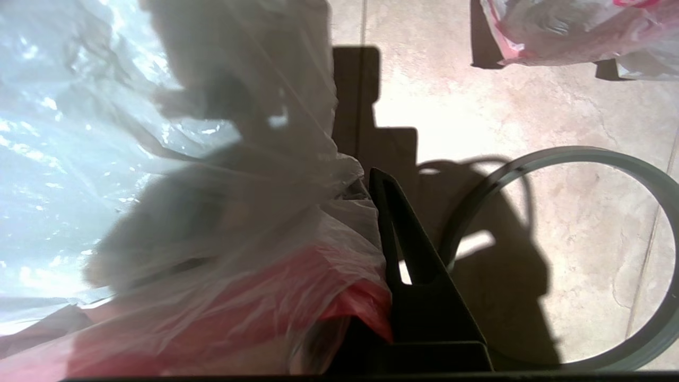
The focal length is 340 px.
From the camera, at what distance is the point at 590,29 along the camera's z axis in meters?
0.176

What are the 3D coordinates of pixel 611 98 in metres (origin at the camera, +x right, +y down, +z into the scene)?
(0.255, -0.087, 0.318)

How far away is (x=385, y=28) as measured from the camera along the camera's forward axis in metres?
0.318

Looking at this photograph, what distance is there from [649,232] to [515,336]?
0.559 ft

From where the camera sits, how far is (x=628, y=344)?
0.362 meters

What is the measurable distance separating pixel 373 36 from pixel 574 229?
277mm

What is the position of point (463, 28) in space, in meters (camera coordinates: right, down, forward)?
(0.114, -0.150, 0.314)

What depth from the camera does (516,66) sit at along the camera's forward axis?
318 mm

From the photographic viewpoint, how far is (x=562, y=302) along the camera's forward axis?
35.8 centimetres

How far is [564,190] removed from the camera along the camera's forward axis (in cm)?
33.6

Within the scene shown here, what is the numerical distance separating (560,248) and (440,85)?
20.8cm

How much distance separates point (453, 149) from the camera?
33.5cm

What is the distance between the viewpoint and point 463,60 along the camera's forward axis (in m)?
0.319

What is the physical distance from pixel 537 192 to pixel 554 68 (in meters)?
0.118

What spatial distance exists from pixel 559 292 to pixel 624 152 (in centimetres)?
15.4

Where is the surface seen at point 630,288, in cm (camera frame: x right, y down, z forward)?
(30.2, 10.1, 35.2)

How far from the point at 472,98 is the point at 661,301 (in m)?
0.293

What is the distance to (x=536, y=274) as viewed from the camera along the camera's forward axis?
354 millimetres
